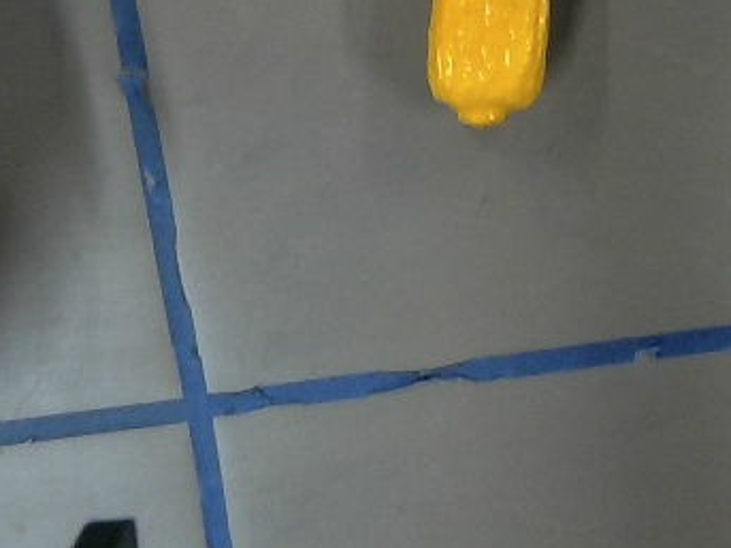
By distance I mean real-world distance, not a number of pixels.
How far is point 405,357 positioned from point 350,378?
0.077 ft

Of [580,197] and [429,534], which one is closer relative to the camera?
[580,197]

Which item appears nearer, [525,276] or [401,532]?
[525,276]

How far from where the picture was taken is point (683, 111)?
0.364 m

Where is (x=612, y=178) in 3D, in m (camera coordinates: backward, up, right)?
(-0.371, 0.036, 0.094)

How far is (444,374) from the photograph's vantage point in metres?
0.392

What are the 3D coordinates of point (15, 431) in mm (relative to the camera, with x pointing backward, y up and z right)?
(-405, -63, -141)

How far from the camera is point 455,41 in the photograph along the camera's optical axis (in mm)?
325

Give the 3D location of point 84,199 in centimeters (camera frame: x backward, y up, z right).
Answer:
(-38.1, 2.9, -10.9)

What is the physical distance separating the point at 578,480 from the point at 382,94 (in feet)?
0.562

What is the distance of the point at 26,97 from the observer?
0.372 metres

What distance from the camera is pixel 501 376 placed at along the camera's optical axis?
0.391 m

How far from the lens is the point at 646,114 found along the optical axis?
0.364 meters

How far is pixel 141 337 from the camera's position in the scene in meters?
0.394

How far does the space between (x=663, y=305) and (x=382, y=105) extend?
0.133 meters

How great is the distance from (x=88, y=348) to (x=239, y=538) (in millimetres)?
99

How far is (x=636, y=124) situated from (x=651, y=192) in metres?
0.027

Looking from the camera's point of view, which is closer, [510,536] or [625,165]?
[625,165]

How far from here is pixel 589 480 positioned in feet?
1.313

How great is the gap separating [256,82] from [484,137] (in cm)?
8.9

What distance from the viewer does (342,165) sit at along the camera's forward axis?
1.226 ft
